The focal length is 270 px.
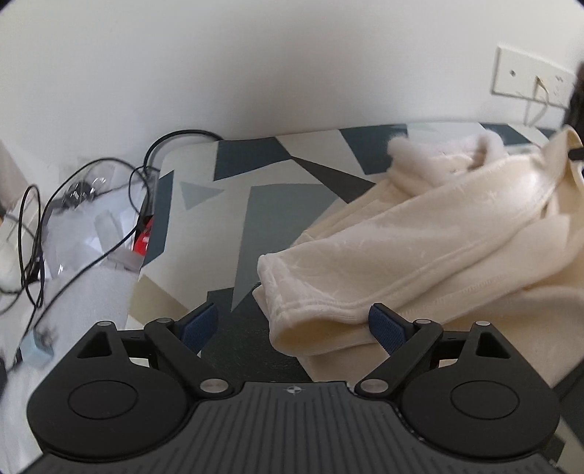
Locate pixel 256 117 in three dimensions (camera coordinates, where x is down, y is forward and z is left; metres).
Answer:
(-0.174, 0.369, 0.051)

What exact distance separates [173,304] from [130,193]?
218mm

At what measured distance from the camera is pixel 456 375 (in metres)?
0.057

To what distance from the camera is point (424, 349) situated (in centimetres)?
7.4

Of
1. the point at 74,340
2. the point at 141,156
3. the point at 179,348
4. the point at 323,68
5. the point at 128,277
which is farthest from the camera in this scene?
the point at 141,156

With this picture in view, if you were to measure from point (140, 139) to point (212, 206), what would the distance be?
7.40 inches

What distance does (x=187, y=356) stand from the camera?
0.072 metres

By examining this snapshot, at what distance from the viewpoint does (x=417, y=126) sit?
370 millimetres

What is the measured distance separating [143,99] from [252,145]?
0.181 metres

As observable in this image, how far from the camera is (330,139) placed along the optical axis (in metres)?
0.366

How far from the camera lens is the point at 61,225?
33.3cm

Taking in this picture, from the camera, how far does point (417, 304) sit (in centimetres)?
16.2

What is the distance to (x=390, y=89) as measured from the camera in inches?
13.57

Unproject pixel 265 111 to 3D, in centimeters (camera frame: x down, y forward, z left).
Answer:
(-18.0, 36.4, 3.8)

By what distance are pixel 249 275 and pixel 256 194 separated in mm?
107

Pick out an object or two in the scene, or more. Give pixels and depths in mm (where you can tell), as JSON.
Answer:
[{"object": "cream fleece garment", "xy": [421, 233]}, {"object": "geometric patterned cover", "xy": [233, 182], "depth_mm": 340}]

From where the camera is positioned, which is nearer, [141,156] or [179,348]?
[179,348]

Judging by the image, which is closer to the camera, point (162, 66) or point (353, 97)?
point (162, 66)
